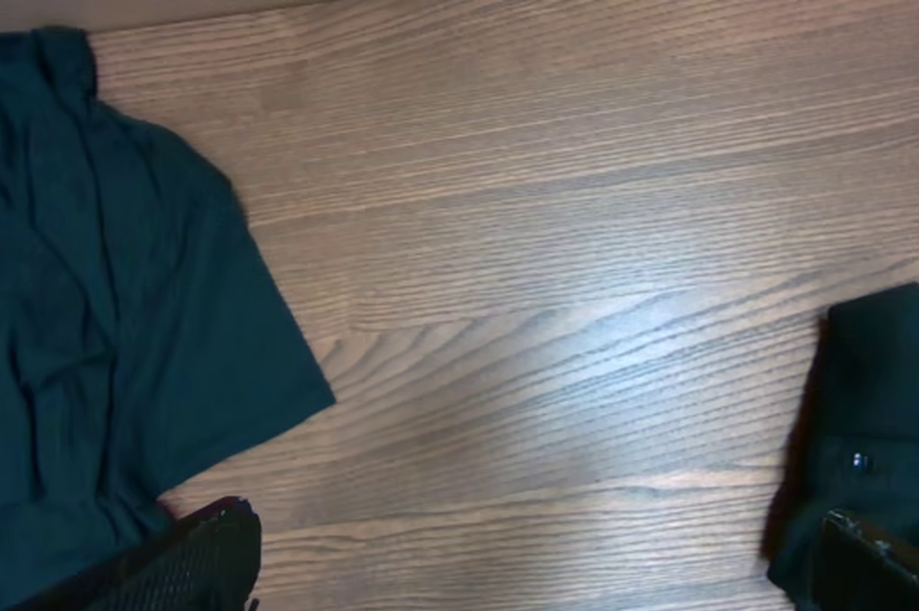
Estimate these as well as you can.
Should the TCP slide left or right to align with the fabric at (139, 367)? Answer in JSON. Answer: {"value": "left"}
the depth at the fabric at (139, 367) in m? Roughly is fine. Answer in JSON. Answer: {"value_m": 0.39}
